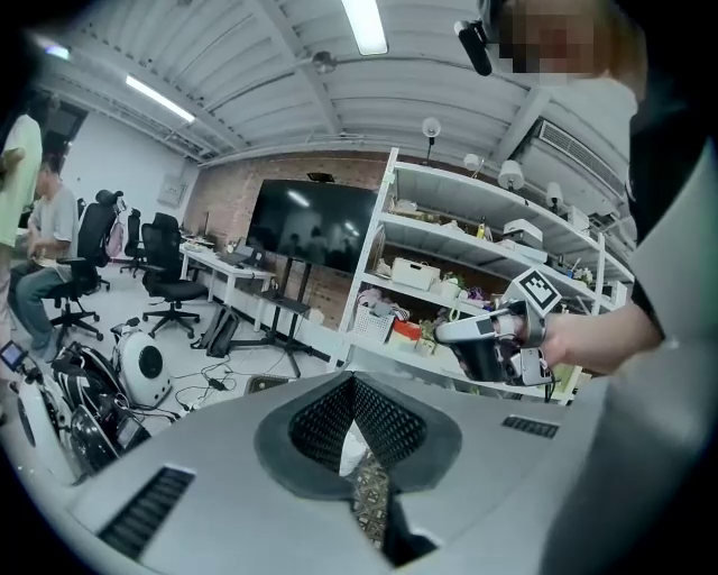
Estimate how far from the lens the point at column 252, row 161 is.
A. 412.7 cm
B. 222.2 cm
B
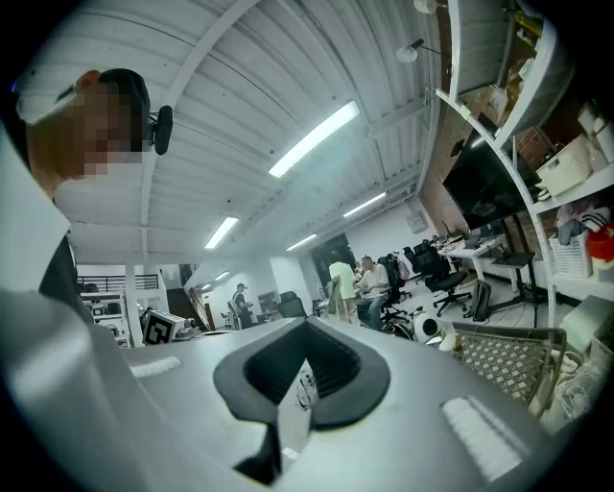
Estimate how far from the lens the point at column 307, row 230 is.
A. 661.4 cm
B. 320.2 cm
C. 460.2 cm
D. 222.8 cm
C
